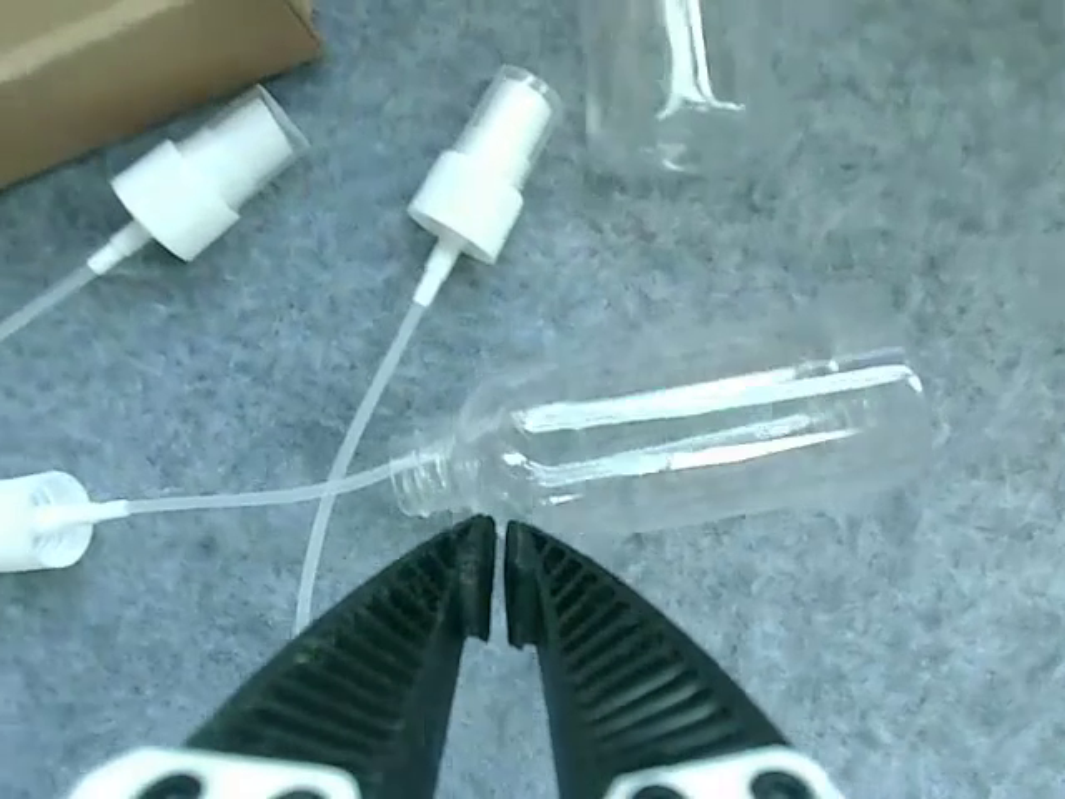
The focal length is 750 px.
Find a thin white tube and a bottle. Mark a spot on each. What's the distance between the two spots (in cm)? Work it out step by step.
Thin white tube: at (386, 370), depth: about 18.9 cm
Bottle: at (653, 433), depth: about 18.7 cm
Difference across the image: about 6.9 cm
Depth difference = 18.9 - 18.7 = 0.2 cm
Total distance = sqrt(difference across the image^2 + depth difference^2) = sqrt(6.9^2 + 0.2^2) = 6.9 cm
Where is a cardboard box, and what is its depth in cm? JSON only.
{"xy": [94, 70], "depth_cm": 15.5}
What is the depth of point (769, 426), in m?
0.187
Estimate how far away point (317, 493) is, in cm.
18.9
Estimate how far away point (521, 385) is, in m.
0.188
